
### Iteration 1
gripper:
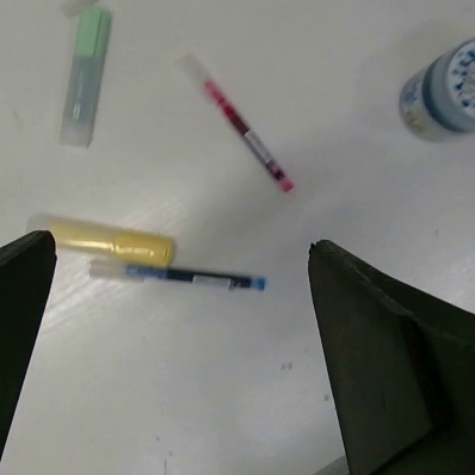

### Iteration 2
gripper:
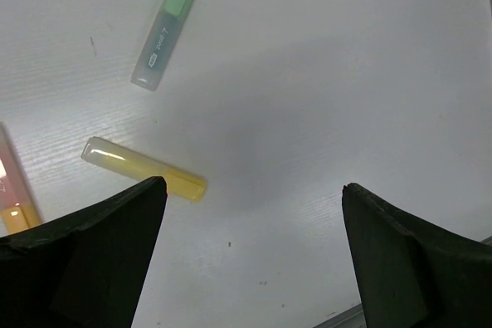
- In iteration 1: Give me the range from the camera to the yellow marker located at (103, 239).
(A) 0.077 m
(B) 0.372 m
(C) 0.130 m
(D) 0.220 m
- (B) 0.372 m
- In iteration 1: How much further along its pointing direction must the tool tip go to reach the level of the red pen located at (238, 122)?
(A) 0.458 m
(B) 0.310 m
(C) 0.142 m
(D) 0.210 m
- (D) 0.210 m

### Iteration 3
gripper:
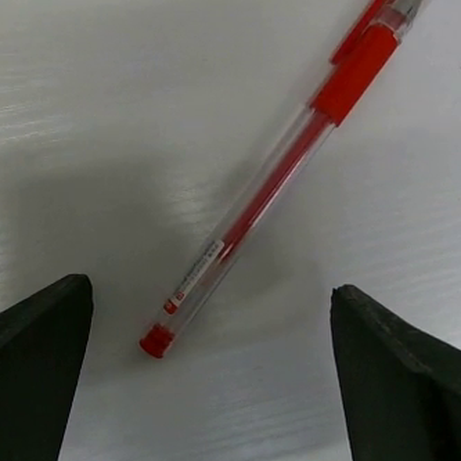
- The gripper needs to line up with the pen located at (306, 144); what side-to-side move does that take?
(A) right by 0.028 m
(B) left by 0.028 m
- (A) right by 0.028 m

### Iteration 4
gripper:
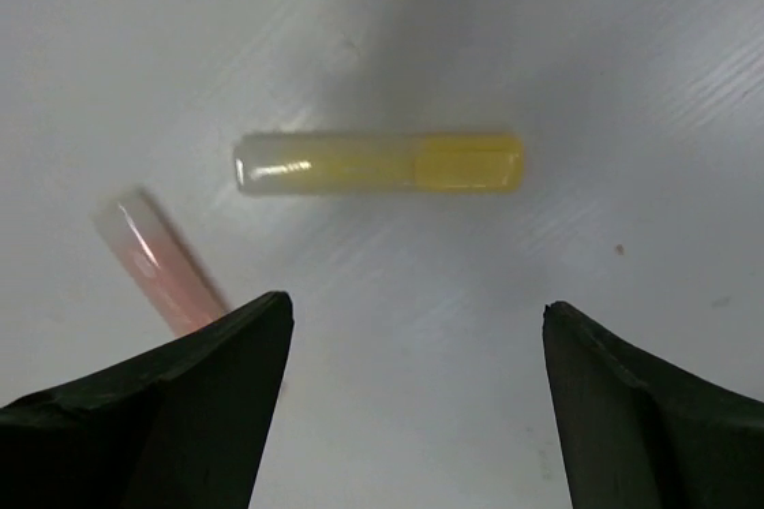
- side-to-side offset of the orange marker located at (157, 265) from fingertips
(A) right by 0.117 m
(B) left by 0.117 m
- (B) left by 0.117 m
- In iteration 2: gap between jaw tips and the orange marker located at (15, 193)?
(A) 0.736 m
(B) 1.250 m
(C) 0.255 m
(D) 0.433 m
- (C) 0.255 m
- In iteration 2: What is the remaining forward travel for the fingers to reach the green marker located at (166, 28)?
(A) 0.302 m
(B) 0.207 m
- (B) 0.207 m
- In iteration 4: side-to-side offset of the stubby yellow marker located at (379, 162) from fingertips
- left by 0.019 m
